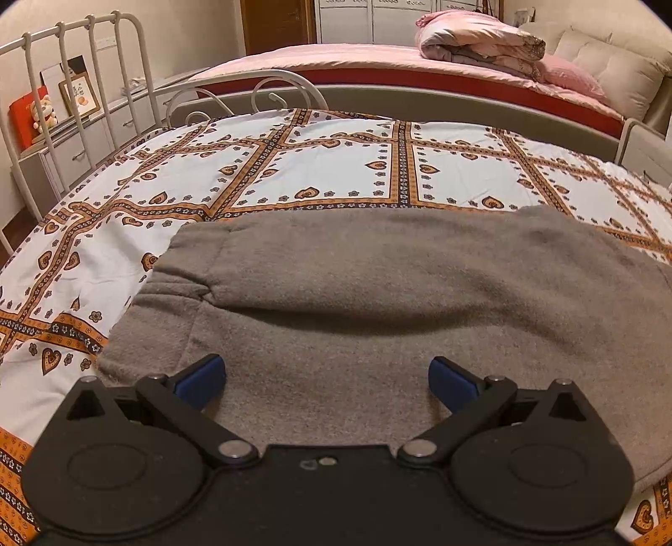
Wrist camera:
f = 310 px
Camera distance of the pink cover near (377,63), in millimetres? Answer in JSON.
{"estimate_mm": 874}
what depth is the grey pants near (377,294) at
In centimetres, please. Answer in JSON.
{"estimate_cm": 17.4}
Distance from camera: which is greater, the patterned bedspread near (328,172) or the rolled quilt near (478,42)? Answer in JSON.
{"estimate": "rolled quilt"}
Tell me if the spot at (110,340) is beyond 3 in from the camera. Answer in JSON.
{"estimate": true}
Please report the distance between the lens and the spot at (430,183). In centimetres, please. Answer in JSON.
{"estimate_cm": 32.2}
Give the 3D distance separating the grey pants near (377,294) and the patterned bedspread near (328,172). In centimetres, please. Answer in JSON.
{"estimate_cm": 22.5}
